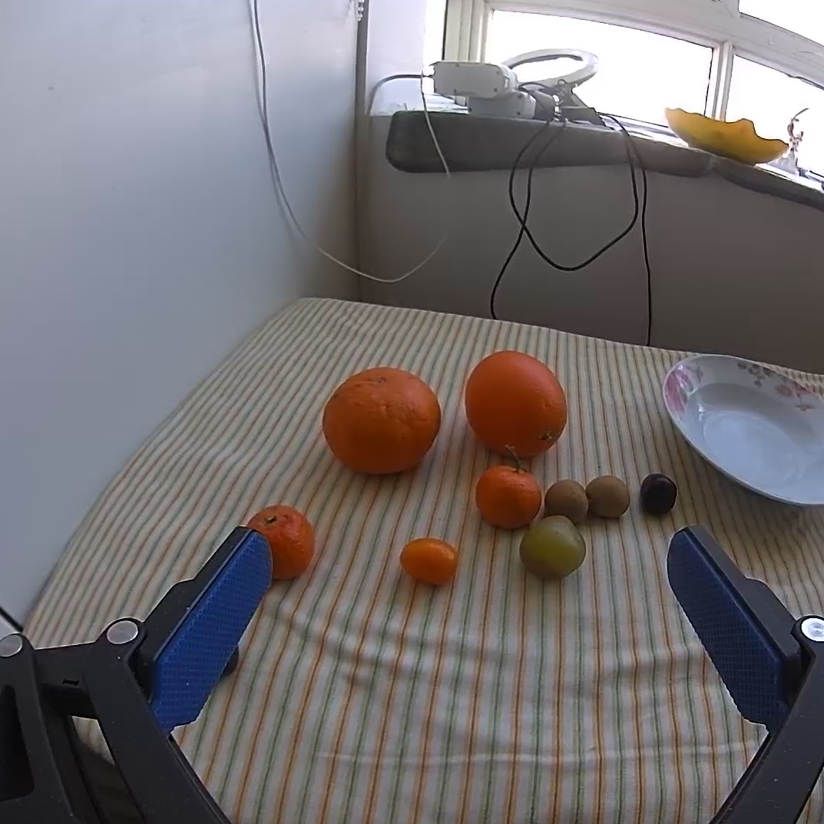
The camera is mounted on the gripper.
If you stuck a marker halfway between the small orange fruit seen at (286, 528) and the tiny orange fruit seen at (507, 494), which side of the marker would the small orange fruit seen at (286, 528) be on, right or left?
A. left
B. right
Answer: A
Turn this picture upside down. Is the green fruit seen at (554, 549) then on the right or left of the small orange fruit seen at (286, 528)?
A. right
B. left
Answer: B
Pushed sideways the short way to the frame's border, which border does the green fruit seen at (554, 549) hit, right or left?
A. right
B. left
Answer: A
